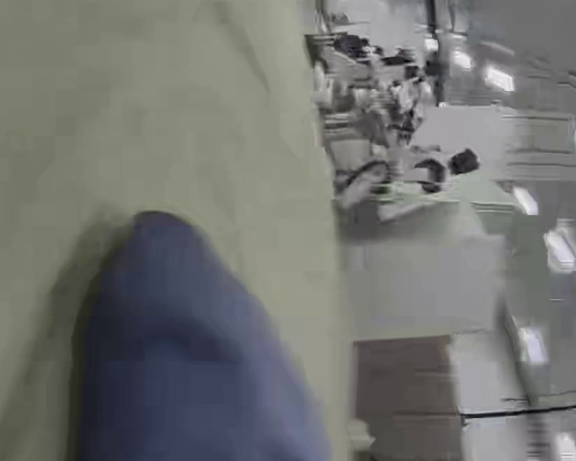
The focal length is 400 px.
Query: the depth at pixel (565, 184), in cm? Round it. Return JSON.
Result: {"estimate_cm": 636}
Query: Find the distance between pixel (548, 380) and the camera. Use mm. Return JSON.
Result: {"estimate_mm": 6685}
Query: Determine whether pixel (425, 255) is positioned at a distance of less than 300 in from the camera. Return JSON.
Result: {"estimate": true}
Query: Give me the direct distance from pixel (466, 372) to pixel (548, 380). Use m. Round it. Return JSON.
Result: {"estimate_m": 1.86}
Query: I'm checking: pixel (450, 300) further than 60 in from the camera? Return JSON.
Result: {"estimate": true}
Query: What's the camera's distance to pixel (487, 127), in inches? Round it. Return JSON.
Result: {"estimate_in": 223}
